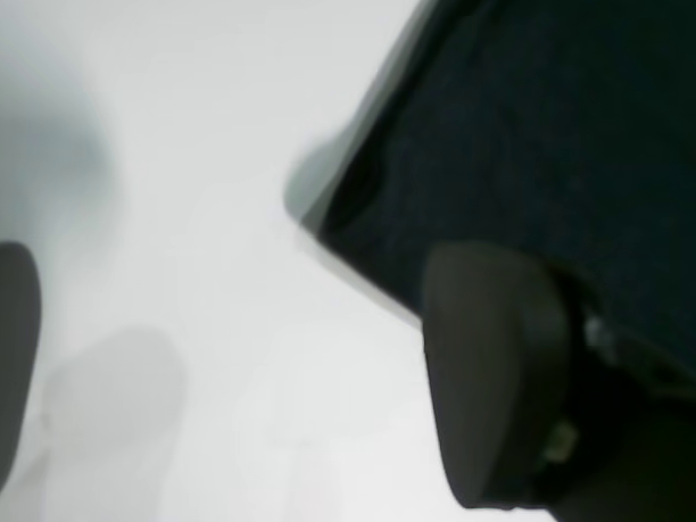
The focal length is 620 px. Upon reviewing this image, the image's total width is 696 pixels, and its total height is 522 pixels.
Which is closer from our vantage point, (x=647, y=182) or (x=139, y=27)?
(x=139, y=27)

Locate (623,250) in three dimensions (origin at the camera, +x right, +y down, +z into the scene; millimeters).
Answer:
(104, -3, 260)

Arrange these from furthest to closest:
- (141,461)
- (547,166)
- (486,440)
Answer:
(547,166) → (141,461) → (486,440)

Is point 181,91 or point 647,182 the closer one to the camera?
point 181,91

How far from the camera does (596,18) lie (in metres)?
0.284

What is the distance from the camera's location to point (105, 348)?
0.570 feet

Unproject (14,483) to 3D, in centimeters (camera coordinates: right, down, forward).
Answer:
(-9.3, 6.2, 15.7)

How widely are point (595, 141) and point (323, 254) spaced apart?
0.420 ft

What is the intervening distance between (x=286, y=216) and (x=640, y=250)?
0.478ft

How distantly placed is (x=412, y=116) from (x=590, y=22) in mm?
102

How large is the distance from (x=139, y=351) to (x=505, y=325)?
5.07 inches

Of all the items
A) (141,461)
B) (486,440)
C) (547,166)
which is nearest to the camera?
(486,440)

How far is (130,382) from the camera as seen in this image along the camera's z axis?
17.5 cm

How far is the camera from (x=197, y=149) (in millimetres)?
197

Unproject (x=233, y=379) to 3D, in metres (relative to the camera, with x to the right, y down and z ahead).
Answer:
(-0.036, 0.037, 0.188)

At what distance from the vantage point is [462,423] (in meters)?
0.090

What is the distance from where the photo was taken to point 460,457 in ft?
0.295

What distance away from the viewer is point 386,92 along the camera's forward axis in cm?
23.0

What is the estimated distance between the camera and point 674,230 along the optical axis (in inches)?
10.76

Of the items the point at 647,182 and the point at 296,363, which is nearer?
the point at 296,363

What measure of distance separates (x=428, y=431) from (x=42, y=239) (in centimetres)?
13.8

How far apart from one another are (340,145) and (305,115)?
0.052 feet

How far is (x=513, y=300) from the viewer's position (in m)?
0.078
